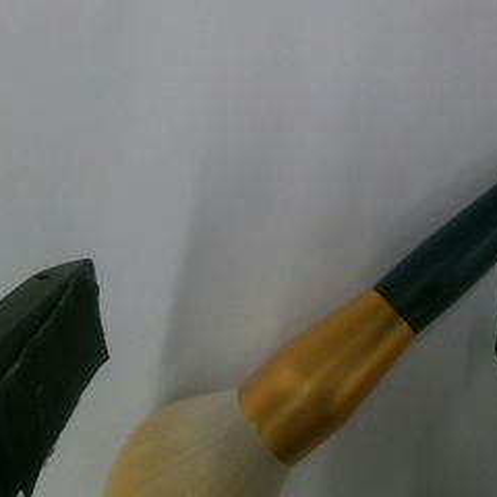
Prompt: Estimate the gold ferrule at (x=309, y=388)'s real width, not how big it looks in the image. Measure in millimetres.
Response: 23 mm

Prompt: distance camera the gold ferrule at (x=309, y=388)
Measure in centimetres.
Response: 11.3 cm

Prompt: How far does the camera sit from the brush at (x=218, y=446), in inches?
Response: 4.3 in

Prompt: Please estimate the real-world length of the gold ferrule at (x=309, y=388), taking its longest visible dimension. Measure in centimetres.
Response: 4.6 cm

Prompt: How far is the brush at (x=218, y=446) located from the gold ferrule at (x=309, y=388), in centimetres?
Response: 2.7 cm

